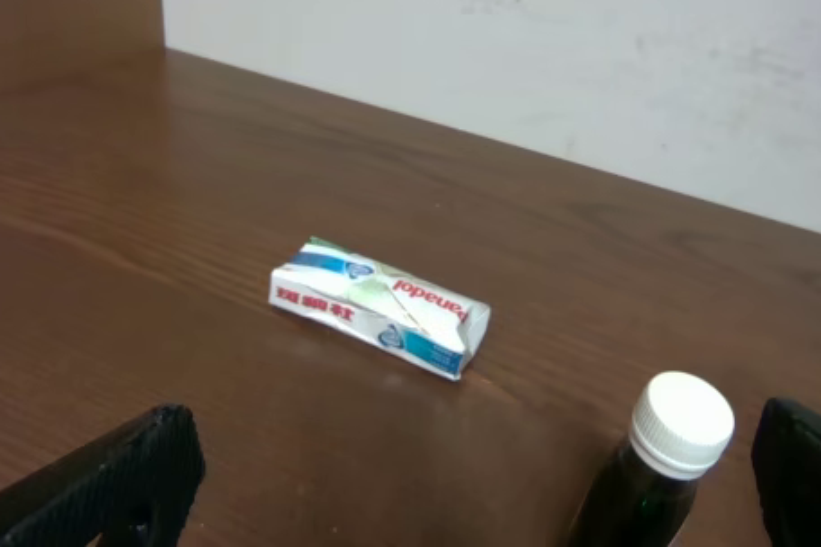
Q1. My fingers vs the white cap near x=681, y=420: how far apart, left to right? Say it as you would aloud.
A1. Three inches right

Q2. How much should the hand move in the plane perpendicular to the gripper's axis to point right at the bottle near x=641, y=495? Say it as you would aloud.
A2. Two inches right, four inches down

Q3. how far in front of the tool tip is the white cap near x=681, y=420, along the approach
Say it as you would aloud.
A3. Three inches

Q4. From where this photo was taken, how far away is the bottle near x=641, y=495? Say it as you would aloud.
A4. Eight inches

